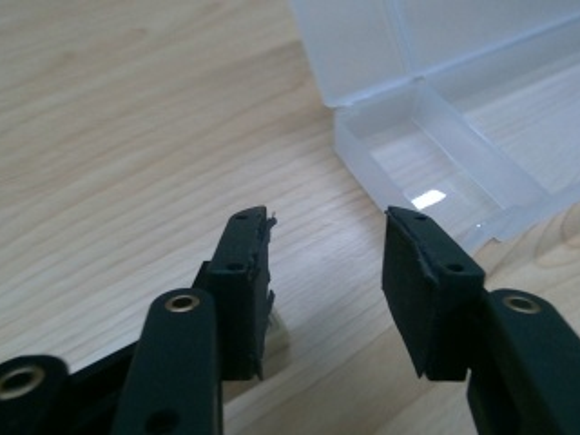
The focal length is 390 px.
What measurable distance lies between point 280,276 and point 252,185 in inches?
1.65

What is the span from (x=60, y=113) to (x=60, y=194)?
5.3 centimetres

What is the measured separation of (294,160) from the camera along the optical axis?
0.543 ft

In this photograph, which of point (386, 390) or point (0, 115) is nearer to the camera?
point (386, 390)

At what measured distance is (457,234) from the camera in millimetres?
142

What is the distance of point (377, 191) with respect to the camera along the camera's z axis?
14.9 centimetres

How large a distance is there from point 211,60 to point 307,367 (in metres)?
0.163

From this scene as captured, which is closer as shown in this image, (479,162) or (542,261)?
(542,261)

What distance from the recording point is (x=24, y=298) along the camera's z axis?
0.134 metres

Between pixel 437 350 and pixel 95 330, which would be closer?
pixel 437 350

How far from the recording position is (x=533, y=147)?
0.541 ft

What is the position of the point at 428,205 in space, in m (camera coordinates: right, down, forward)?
(0.053, -0.004, 0.150)

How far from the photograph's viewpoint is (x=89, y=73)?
0.668ft

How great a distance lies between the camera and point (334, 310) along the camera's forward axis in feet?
0.424

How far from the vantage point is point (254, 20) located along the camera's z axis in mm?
228

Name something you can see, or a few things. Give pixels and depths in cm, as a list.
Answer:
- wooden table (86, 136): 17.7 cm

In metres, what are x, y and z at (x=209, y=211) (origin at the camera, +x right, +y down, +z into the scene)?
(-0.031, -0.002, 0.153)

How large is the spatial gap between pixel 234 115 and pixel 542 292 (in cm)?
14.1
